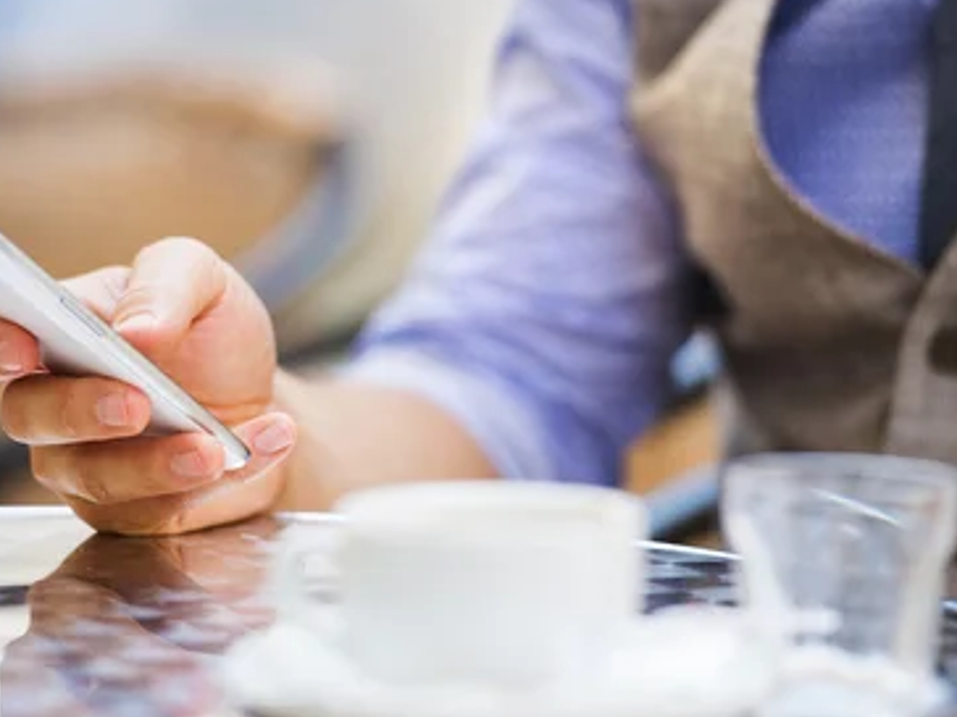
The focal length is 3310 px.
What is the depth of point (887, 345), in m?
1.43
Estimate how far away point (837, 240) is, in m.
1.38
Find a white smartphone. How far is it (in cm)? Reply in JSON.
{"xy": [40, 311], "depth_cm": 106.4}
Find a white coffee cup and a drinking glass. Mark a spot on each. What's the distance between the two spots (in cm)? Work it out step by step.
White coffee cup: pixel (471, 581), depth ≈ 83.9 cm
Drinking glass: pixel (847, 550), depth ≈ 90.9 cm
Difference in the image plane ≈ 10.5 cm
Depth difference = 90.9 − 83.9 = 7.0 cm
Distance = √(difference in the image plane² + depth difference²) = √(10.5² + 7.0²) = 12.6 cm
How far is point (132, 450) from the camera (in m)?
1.15
